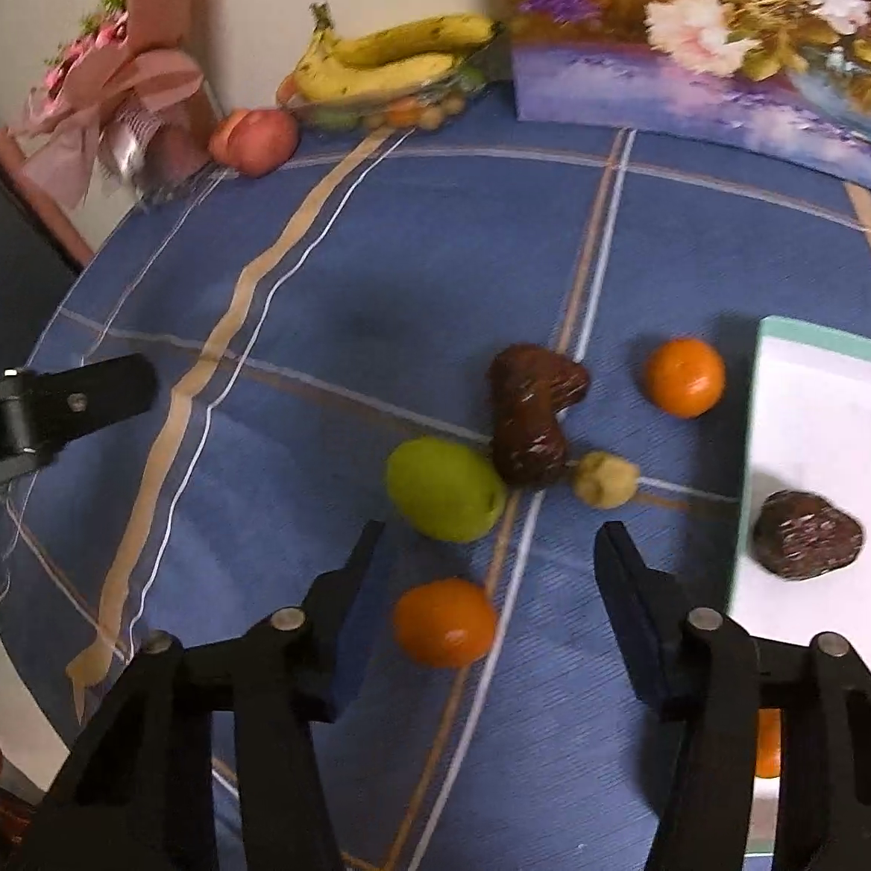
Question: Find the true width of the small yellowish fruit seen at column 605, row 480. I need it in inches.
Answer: 1.1 inches, roughly.

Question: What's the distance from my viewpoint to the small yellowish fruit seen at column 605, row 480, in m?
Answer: Somewhere near 0.174 metres.

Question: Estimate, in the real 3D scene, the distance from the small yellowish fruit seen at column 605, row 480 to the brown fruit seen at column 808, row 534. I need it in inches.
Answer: They're about 3.3 inches apart.

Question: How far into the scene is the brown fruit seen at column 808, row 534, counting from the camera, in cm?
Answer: Roughly 13.6 centimetres.

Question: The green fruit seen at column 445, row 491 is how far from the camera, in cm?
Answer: About 17.0 centimetres.

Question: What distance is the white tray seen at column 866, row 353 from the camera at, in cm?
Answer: Around 17.2 centimetres.

